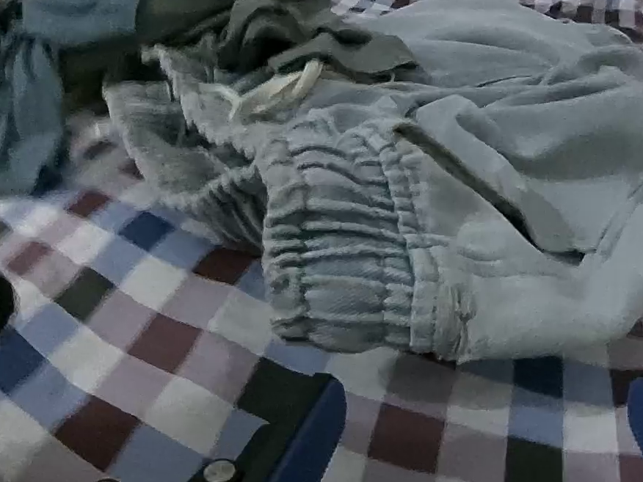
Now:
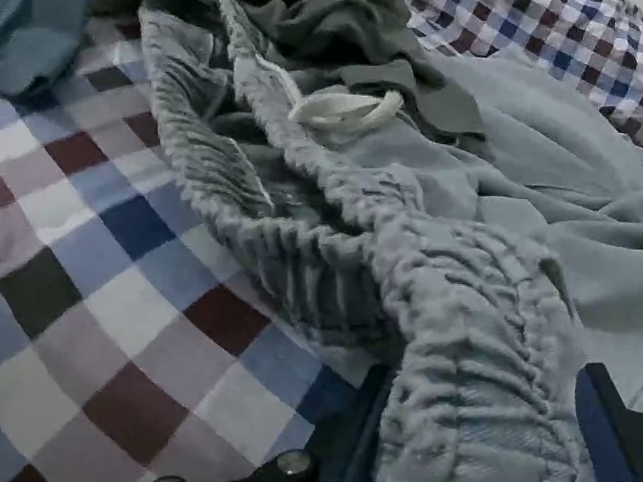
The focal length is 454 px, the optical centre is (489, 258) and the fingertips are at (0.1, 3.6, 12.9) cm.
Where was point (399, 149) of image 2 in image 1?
[334, 100]
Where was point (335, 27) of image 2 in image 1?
[256, 33]
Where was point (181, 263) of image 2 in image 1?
[184, 242]
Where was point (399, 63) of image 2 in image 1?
[320, 37]
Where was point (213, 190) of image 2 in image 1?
[182, 187]
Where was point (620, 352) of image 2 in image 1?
[592, 194]
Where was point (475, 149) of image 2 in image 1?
[413, 77]
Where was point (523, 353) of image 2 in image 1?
[384, 203]
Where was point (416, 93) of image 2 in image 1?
[338, 53]
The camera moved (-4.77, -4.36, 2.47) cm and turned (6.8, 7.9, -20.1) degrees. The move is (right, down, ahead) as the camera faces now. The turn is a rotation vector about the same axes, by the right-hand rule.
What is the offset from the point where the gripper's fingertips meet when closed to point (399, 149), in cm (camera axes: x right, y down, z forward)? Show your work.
Match in image 1: (334, 100)
Lens distortion: too large to triangulate
Depth ≈ 23.0 cm
Right of the camera ≈ -4.7 cm
Down from the camera ≈ -5.7 cm
From the fingertips = (right, down, depth) - fingertips = (-4.7, -5.7, 23.0) - (0.1, 3.6, 12.9) = (-4.8, -9.3, 10.1) cm
Would the fingertips close on that exact spot? no
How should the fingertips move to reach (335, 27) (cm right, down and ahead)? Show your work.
Match in image 1: (256, 33)
Lens distortion: too large to triangulate
Depth ≈ 23.5 cm
Right of the camera ≈ -9.2 cm
Down from the camera ≈ -13.9 cm
From the fingertips = (right, down, depth) - fingertips = (-9.2, -13.9, 23.5) - (0.1, 3.6, 12.9) = (-9.3, -17.5, 10.6) cm
Would the fingertips close on that exact spot? no
